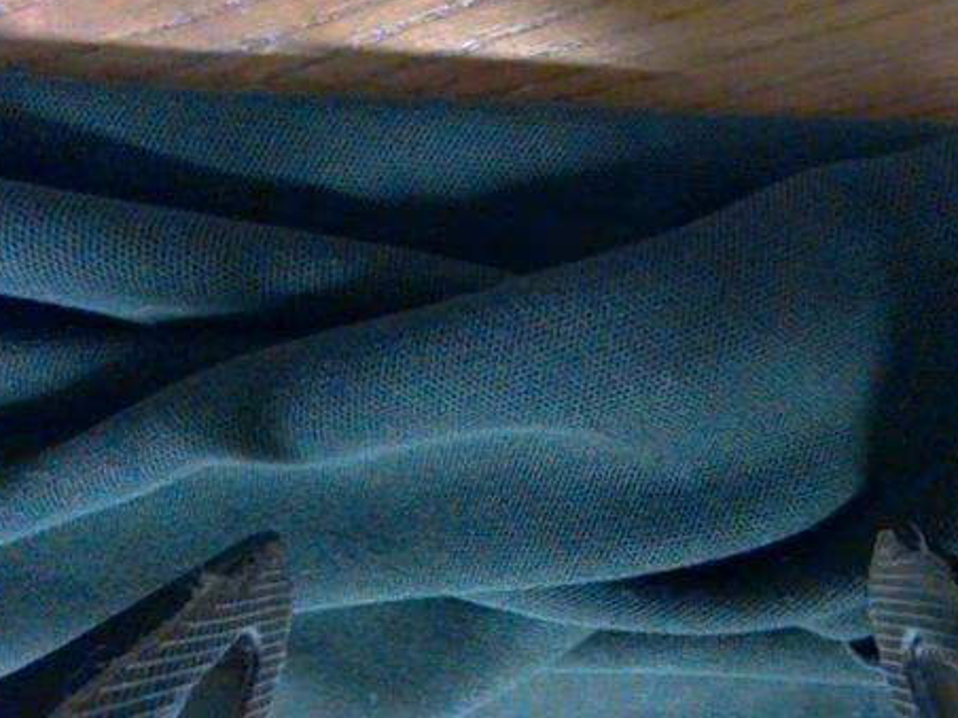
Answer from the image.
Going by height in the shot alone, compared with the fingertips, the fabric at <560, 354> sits higher.
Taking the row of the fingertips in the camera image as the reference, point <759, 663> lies below it.
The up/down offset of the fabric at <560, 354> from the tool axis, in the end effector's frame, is 0.027 m up.
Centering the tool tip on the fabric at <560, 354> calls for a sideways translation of 0.002 m left.
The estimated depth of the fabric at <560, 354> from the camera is 0.101 m.
